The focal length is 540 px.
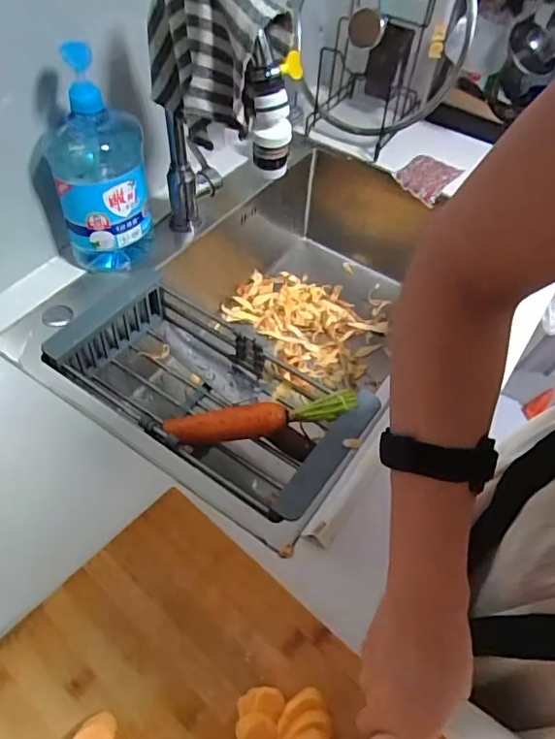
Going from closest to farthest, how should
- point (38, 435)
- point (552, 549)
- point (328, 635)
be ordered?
point (552, 549) < point (328, 635) < point (38, 435)

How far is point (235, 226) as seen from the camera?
3.340 feet

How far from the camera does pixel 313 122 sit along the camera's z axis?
1.011m

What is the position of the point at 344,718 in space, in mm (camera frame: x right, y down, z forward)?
(53, 273, 423)

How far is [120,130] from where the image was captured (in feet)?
2.152

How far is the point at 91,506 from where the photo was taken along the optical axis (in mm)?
588

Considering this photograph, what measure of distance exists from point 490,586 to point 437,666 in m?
0.191

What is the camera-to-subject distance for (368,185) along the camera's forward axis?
1.081 m

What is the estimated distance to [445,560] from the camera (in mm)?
355

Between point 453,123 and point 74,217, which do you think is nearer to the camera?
point 74,217

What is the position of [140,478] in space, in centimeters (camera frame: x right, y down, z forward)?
(-14.7, 11.7, 58.1)

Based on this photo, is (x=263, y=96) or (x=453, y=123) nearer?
(x=263, y=96)

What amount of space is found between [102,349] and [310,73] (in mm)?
712

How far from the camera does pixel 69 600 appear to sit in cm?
46.5

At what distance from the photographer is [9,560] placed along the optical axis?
0.577 meters

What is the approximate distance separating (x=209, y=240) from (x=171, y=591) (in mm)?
698

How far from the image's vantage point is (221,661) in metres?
0.445

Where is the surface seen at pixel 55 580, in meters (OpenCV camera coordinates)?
(-0.230, 0.219, 0.561)

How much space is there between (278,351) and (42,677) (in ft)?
1.983

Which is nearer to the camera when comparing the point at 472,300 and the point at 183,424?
the point at 472,300

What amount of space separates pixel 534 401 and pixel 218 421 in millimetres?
707

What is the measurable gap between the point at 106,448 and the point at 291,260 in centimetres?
58.4

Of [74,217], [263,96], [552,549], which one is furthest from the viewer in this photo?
[74,217]
